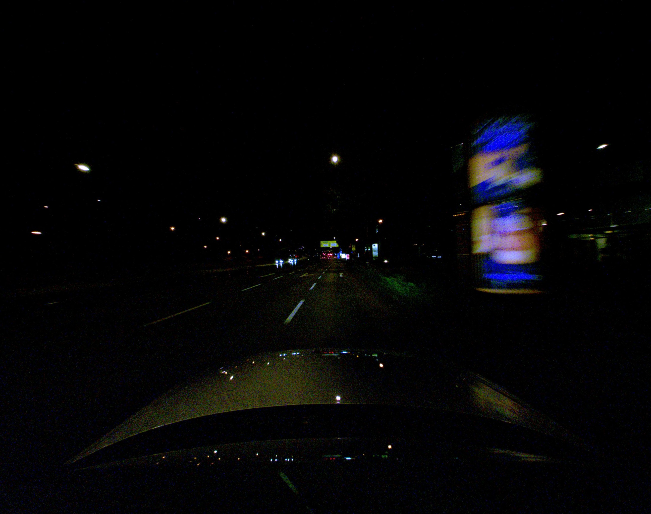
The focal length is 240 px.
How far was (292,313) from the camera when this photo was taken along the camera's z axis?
6715 mm

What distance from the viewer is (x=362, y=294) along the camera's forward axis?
390 inches

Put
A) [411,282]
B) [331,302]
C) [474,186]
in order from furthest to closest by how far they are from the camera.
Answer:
[411,282], [331,302], [474,186]

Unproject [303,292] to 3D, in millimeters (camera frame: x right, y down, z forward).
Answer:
(-1211, 1619, 10975)

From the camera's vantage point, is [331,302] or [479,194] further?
[331,302]

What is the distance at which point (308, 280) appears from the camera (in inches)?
637

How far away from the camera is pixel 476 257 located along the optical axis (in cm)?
497

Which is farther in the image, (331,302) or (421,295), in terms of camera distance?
(331,302)

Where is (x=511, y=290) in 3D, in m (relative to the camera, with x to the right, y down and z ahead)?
(3.42, 0.65, 4.58)

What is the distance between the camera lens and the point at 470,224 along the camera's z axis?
5.03 meters

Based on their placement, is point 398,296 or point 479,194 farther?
point 398,296

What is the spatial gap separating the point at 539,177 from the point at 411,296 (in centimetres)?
456

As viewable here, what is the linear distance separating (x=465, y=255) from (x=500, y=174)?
169 centimetres

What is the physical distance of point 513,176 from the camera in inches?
181

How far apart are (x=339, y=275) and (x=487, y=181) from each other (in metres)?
16.1

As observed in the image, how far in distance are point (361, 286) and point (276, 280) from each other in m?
6.57

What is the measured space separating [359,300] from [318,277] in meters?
10.1

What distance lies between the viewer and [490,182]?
4.77 meters

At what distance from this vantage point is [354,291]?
36.2 ft

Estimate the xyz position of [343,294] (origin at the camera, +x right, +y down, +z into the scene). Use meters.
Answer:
(0.54, 1.59, 9.99)

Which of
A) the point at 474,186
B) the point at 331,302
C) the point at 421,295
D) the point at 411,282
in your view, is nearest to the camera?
the point at 474,186

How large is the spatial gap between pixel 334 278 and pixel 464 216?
13.1 metres

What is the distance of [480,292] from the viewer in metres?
4.90
